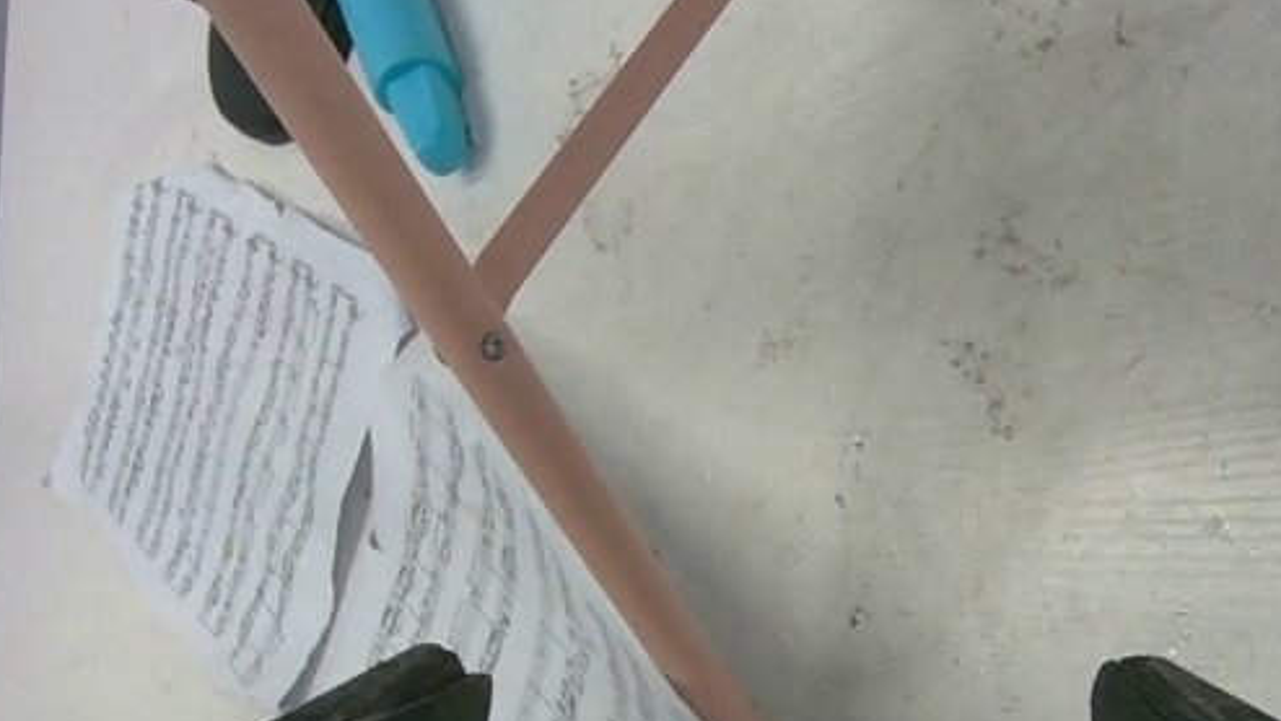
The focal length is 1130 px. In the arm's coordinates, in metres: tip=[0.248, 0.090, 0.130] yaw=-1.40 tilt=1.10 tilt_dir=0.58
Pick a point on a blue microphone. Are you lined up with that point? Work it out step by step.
Blue microphone: pixel (395, 24)
Spot straight below the gripper: (1148, 648)
Gap right in the picture ≈ -0.262 m
Gap up in the picture ≈ 0.222 m
Picture right, in the arm's axes = (cos(yaw), sin(yaw)) = (cos(-1.40), sin(-1.40)) = (0.170, -0.985)
Picture up, in the arm's axes = (-sin(yaw), cos(yaw)) = (0.985, 0.170)
Move = gap right × picture right + gap up × picture up = -0.262 × (0.170, -0.985) + 0.222 × (0.985, 0.170) = (0.174, 0.296) m
Target = tip + move = (0.248, 0.090) + (0.174, 0.296) = (0.422, 0.386) m
Distance to move = √(0.174² + 0.296²) = 0.343 m
Lined up (within 0.02 m)? 0.343 ≥ 0.02, so no
